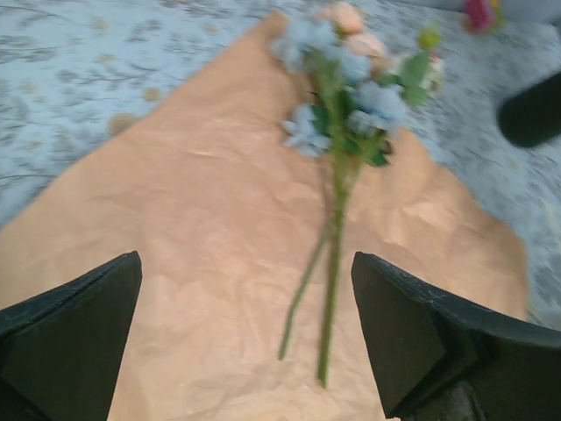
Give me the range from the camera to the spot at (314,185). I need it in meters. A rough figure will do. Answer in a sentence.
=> From the viewpoint of this photo, the spot at (314,185) is 0.48 meters away.
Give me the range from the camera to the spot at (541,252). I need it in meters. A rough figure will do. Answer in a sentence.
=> From the viewpoint of this photo, the spot at (541,252) is 0.61 meters away.
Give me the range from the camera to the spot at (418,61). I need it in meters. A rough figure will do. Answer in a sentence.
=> From the viewpoint of this photo, the spot at (418,61) is 0.49 meters away.
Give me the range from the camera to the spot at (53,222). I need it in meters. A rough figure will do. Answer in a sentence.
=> From the viewpoint of this photo, the spot at (53,222) is 0.34 meters away.
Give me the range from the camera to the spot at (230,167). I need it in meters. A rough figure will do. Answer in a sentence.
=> From the viewpoint of this photo, the spot at (230,167) is 0.44 meters away.
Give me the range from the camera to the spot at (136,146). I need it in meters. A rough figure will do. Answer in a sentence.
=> From the viewpoint of this photo, the spot at (136,146) is 0.40 meters away.
